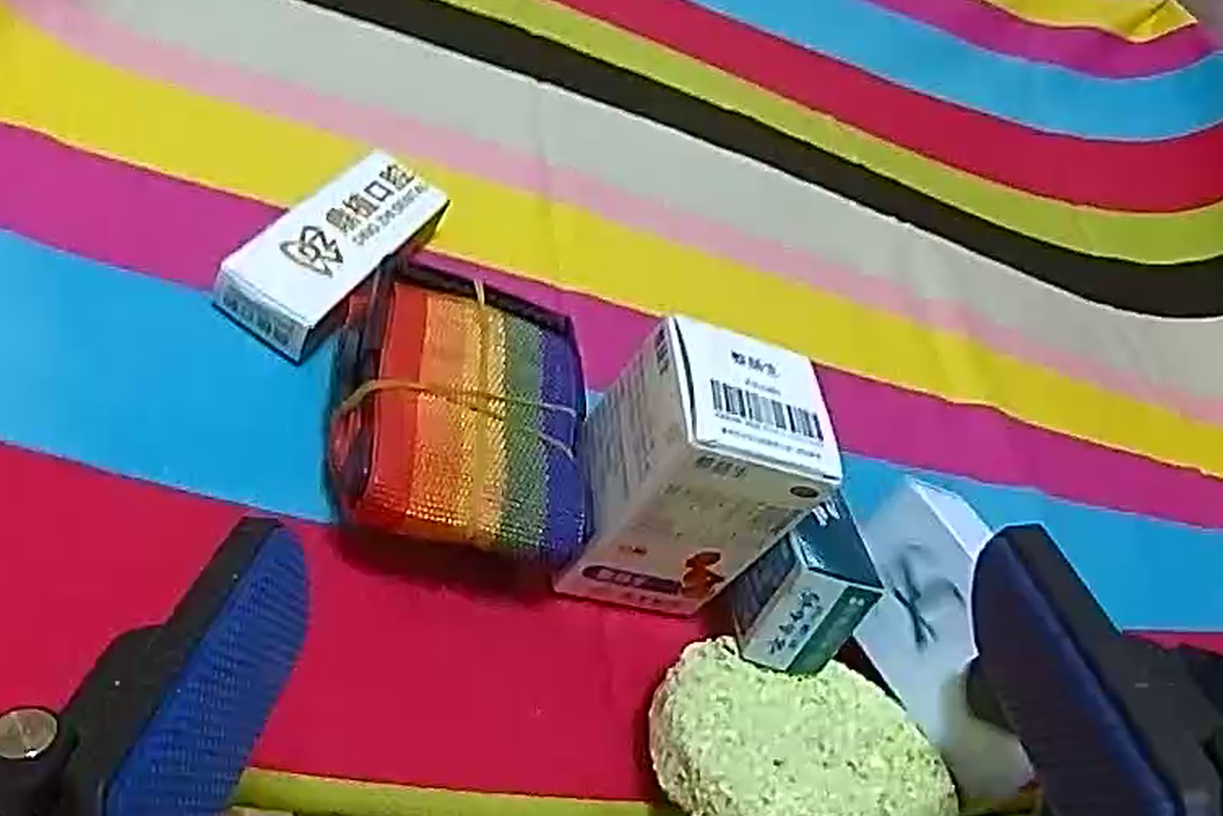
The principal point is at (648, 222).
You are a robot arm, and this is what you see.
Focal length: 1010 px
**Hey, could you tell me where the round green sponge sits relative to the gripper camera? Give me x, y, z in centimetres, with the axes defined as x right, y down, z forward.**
(3.6, 11.3, 19.4)

